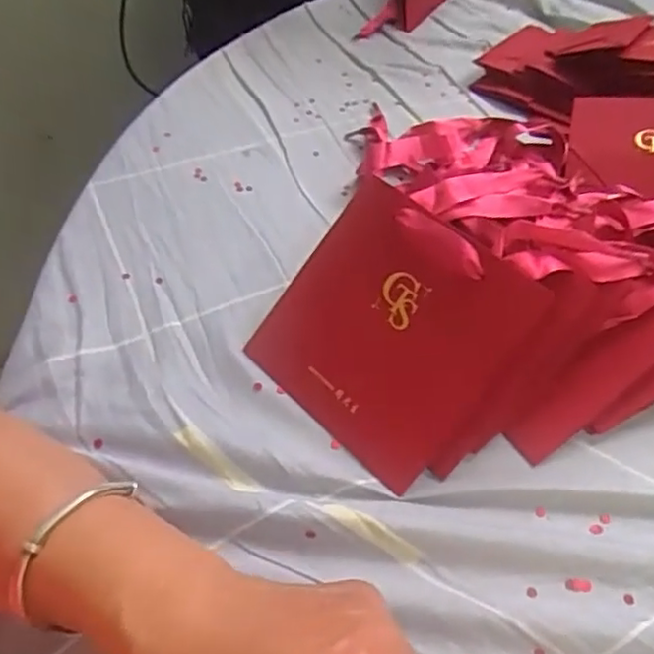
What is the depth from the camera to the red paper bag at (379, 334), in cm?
36.7
